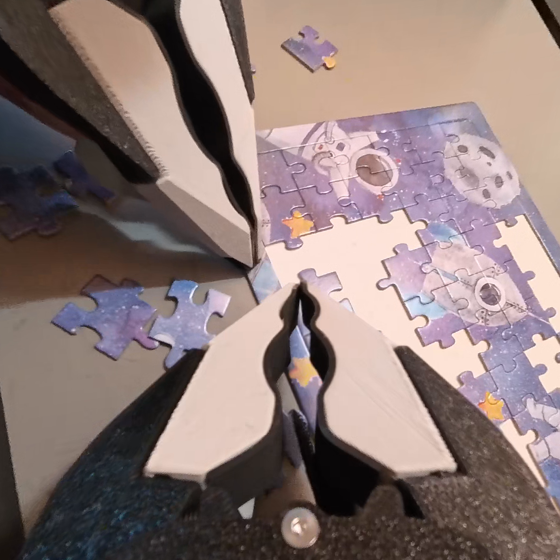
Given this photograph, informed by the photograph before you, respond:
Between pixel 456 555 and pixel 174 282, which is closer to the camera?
pixel 456 555

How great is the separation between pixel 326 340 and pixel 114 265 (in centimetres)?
11.1

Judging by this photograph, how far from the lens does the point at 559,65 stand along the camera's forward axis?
0.304 metres

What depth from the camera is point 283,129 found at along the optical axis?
21.0cm

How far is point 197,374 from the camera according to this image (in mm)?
86

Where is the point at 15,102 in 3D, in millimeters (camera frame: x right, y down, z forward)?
(-80, -53, 114)

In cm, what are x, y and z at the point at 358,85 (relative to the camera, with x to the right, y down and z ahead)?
(5.5, -13.1, 23.8)

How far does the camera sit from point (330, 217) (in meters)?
0.192

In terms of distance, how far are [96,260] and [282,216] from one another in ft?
0.305

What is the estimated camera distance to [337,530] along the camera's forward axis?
4.6 centimetres

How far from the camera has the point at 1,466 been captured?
0.382ft

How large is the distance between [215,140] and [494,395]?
0.188 metres

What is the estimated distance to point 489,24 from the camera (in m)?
0.303

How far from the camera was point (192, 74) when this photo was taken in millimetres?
121

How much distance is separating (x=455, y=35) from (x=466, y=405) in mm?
329

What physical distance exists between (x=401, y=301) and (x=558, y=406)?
0.370 feet

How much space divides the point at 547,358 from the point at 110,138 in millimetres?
243

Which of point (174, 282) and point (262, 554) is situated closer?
point (262, 554)

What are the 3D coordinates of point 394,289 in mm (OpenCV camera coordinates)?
(66, 6, 183)

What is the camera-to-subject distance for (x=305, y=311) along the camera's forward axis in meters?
0.125
